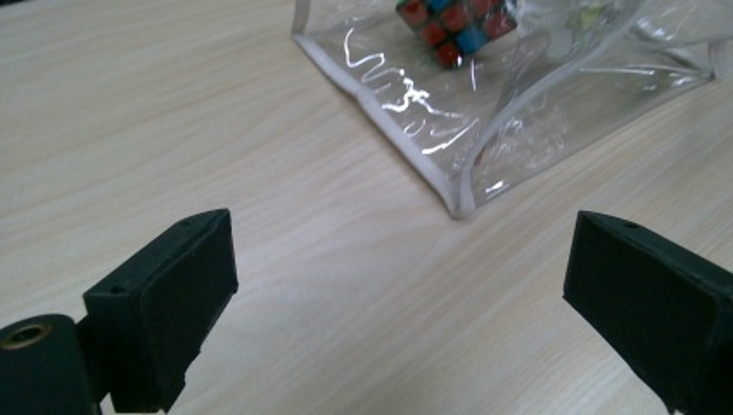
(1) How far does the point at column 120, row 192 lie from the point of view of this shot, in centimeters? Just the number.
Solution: 20.9
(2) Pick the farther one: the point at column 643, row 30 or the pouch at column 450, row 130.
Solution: point at column 643, row 30
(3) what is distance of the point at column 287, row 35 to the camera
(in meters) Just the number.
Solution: 0.297
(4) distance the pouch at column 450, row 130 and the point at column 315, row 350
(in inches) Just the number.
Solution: 6.1
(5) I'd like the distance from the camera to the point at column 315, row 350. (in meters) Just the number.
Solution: 0.166
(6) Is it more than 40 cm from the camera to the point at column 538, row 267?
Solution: No.
